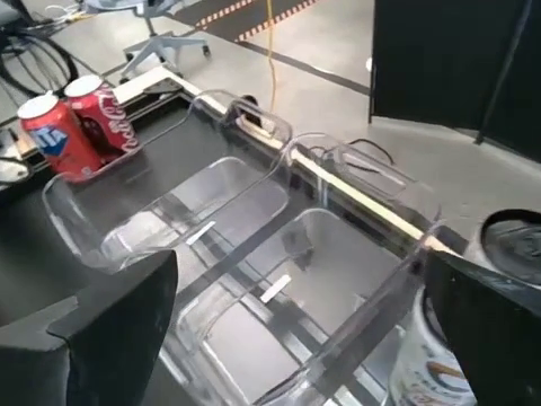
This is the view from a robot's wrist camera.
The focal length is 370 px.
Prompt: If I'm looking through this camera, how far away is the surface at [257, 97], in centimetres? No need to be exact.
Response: 229 cm

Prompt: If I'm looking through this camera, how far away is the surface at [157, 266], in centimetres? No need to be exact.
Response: 9 cm

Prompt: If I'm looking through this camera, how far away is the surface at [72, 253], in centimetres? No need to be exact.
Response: 48 cm

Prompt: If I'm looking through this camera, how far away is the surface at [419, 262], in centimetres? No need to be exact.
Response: 39 cm

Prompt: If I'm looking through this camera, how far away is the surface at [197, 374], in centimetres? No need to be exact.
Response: 35 cm

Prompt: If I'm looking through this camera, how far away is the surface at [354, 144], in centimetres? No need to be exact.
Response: 185 cm

